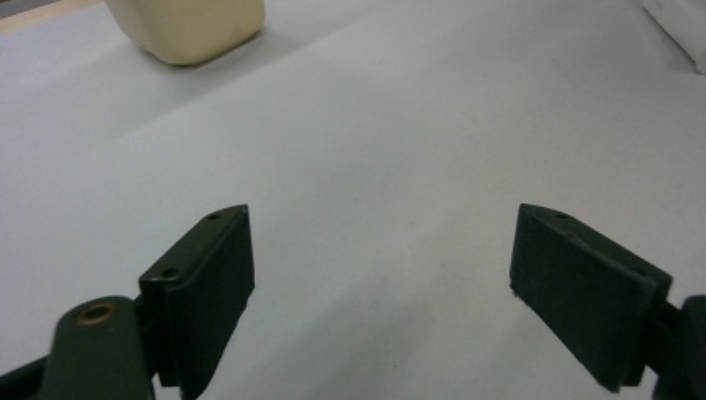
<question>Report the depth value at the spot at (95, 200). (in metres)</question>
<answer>approximately 0.174 metres</answer>
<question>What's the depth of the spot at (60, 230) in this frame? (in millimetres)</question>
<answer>approximately 163 millimetres</answer>
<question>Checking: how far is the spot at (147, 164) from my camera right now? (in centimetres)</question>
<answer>approximately 18.8 centimetres</answer>
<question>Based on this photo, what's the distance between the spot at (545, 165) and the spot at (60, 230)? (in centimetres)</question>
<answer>approximately 23.2 centimetres</answer>
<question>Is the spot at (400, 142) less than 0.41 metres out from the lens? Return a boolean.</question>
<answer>true</answer>
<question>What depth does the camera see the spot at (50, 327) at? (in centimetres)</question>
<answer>approximately 13.6 centimetres</answer>
